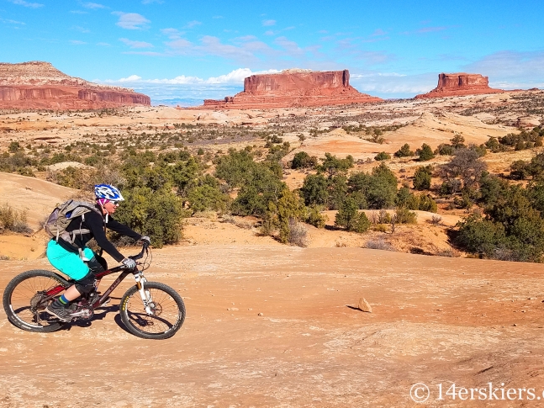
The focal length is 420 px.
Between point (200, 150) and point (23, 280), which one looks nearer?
point (23, 280)

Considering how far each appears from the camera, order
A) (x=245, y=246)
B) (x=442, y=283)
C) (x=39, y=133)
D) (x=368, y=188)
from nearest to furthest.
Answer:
1. (x=442, y=283)
2. (x=245, y=246)
3. (x=368, y=188)
4. (x=39, y=133)

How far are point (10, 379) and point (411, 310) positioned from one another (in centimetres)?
557

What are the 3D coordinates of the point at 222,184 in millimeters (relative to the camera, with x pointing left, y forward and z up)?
(3214, 27340, 1250)

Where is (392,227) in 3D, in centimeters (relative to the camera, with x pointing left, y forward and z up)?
(-510, 1807, -100)

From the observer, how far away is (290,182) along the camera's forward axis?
30011 mm

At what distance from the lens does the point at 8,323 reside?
4.94 meters

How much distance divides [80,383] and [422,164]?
34.9m

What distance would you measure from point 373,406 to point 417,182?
89.3 ft

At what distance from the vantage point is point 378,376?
12.9 ft

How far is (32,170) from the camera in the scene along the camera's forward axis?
105 ft

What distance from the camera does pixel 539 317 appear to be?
20.5 ft

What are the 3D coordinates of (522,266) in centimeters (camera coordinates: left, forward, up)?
(-594, 1015, -148)

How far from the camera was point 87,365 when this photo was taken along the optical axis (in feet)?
13.5

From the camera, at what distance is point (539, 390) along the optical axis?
3.34 meters

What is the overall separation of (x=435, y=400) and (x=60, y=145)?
5276cm

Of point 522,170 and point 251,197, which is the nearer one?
point 251,197

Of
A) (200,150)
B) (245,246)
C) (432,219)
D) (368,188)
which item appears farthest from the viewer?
(200,150)

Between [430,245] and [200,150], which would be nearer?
[430,245]

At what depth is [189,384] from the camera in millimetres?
3662

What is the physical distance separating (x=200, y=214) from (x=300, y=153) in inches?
717

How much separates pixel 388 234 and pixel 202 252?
8977 mm

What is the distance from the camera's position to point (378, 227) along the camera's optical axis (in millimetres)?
18504
